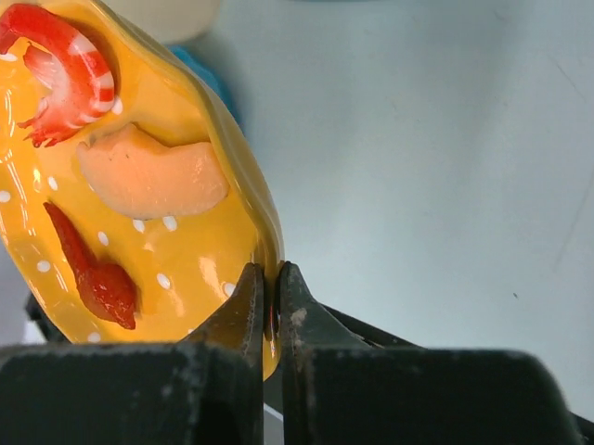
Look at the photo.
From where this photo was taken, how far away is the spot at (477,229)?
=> The camera is 11.2 in from the spot at (477,229).
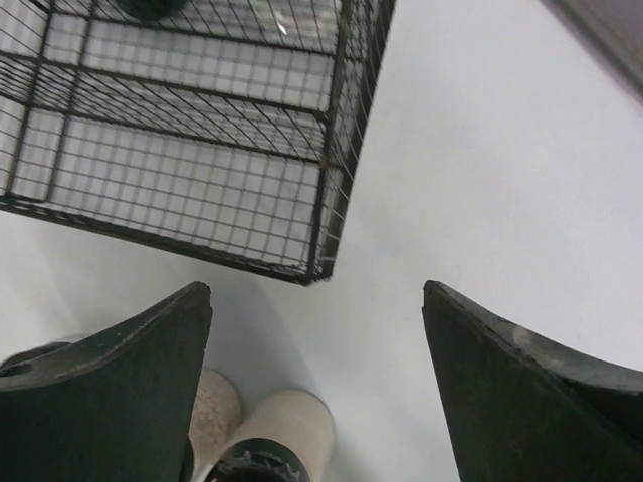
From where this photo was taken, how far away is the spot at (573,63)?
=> The camera is 12.0 in from the spot at (573,63).
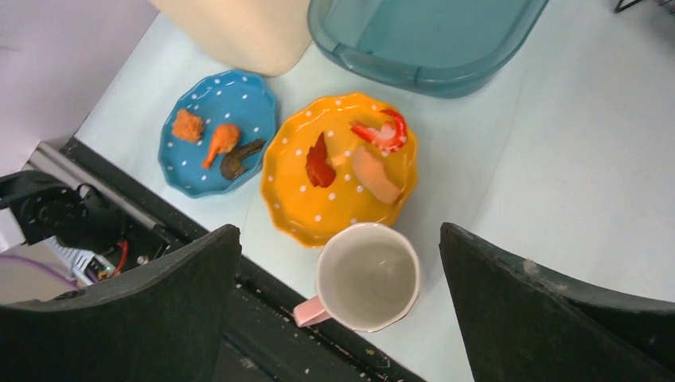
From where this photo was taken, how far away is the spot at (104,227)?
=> The camera is 18.1 in from the spot at (104,227).
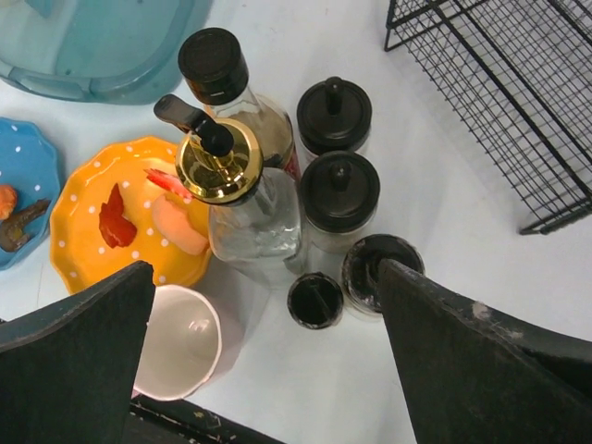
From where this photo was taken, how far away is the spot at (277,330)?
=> The camera is 15.4 in from the spot at (277,330).
